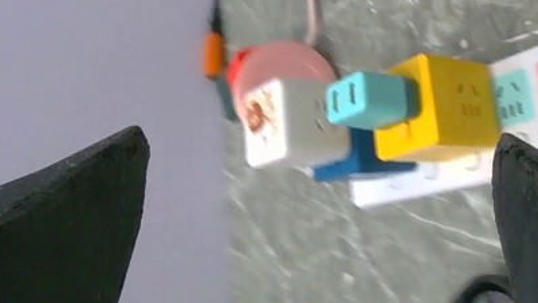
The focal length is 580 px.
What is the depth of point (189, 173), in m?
0.774
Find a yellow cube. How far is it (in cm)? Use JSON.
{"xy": [452, 129], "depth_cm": 36.1}
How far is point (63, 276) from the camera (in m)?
0.104
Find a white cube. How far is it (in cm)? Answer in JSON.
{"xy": [291, 133], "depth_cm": 39.0}
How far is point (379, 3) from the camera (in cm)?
54.8
